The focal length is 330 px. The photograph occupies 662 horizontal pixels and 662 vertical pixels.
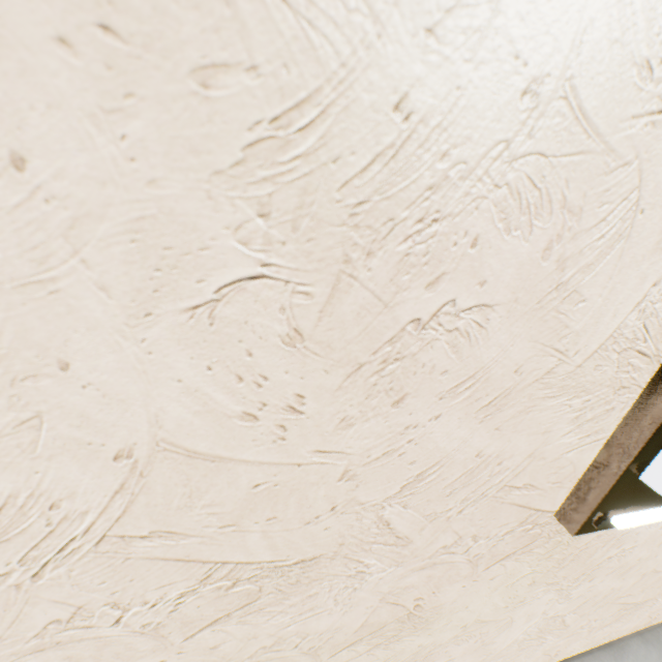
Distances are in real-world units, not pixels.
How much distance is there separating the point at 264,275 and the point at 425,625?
43.1 inches

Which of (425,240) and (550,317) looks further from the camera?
(550,317)

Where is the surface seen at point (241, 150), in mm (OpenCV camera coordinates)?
(-79, -160, 294)

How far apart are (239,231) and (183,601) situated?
2.09 feet

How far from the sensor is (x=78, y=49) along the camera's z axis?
0.78ft

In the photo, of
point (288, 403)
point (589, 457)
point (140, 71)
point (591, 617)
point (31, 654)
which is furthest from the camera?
point (591, 617)

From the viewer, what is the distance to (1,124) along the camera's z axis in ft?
0.81

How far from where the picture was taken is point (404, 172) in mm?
341

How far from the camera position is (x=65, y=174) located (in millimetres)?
268

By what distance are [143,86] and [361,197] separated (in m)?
0.20

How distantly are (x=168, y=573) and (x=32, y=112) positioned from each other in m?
0.62

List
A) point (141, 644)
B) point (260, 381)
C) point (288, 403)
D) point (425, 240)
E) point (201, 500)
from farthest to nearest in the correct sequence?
point (141, 644) > point (201, 500) > point (288, 403) > point (260, 381) > point (425, 240)

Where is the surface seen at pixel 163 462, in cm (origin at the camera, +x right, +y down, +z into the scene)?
(-21, 17, 43)

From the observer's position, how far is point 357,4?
0.27 m

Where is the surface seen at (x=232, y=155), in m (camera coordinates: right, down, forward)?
(-0.09, -0.16, 0.29)

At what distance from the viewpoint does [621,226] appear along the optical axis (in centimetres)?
45

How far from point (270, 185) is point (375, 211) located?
11cm

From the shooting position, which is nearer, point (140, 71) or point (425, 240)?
point (140, 71)

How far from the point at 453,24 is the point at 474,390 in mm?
449

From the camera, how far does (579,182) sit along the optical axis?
40 cm

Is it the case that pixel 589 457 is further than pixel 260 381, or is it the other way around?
pixel 589 457

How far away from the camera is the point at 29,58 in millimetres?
234

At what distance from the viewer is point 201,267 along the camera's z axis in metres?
0.33
